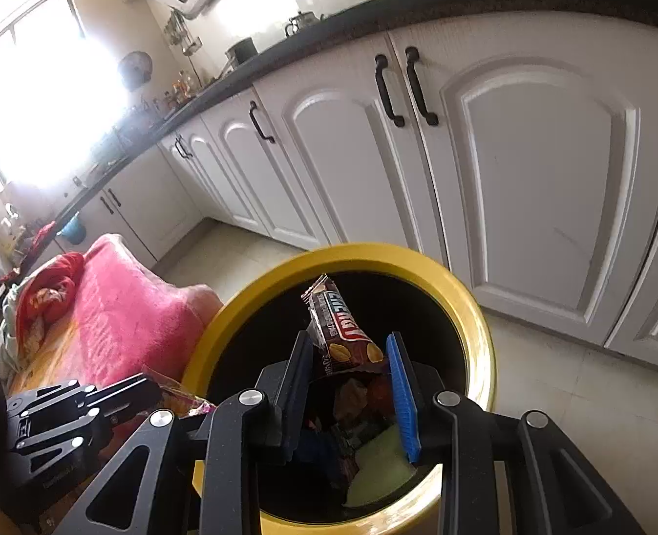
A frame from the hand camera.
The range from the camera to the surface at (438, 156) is 0.443 m.
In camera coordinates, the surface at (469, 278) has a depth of 0.601 m.
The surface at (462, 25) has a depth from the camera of 0.253 m.
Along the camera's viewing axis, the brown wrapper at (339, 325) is 0.124 m out.
